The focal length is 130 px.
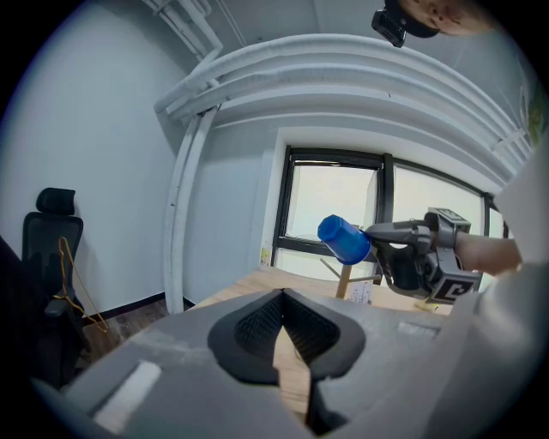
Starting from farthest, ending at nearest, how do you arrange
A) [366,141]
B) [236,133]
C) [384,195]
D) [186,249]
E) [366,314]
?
[186,249] → [236,133] → [384,195] → [366,141] → [366,314]

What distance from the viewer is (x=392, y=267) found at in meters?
0.160

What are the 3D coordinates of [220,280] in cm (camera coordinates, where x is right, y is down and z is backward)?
(-48.2, 48.9, -97.6)

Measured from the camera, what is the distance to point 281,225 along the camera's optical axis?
1.119 meters

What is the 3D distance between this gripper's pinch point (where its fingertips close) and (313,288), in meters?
0.605

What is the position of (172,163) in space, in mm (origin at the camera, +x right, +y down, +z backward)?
(-1106, -626, -1075)

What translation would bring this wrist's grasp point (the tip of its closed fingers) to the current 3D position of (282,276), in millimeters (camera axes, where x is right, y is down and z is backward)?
(21, 267, -621)

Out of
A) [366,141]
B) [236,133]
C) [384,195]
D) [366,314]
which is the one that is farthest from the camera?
[236,133]

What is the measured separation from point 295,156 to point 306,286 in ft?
3.443

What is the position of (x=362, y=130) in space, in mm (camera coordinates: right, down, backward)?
(592, -643, -695)

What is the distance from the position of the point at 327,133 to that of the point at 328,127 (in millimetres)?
70

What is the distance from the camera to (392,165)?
2.731 ft

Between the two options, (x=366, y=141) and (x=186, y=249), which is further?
(x=186, y=249)

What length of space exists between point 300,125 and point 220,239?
1.081 metres

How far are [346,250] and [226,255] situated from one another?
37.31 inches

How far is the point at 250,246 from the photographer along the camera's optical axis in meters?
0.878

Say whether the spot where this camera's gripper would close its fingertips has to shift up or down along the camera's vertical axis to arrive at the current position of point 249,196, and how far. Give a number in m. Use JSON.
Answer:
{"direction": "up", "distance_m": 0.241}

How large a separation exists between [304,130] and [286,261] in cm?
111.2

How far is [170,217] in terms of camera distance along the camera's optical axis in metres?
0.885

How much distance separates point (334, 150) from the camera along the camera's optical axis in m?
1.013

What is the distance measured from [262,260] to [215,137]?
1.222 m

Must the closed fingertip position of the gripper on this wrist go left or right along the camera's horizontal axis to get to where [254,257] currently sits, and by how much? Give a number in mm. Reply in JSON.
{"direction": "left", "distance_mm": 169}

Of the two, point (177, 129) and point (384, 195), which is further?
point (177, 129)

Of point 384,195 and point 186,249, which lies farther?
point 186,249

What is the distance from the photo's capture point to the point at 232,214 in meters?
0.956

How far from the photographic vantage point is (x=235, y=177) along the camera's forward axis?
38.01 inches

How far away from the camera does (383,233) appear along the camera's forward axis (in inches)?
6.84
